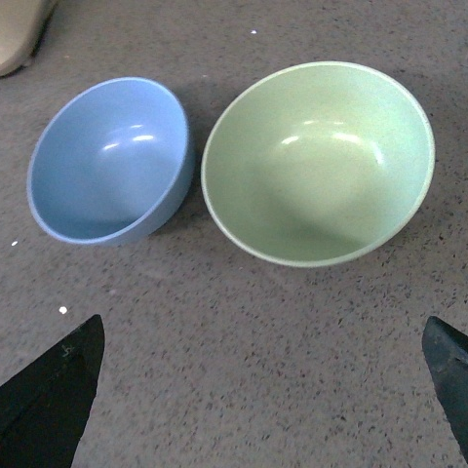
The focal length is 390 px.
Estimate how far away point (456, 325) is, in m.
0.23
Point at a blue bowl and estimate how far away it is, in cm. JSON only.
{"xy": [110, 173], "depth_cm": 32.7}
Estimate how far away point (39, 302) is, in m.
0.32
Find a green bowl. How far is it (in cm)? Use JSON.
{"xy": [318, 158], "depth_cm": 27.6}
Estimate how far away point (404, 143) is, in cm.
22.8
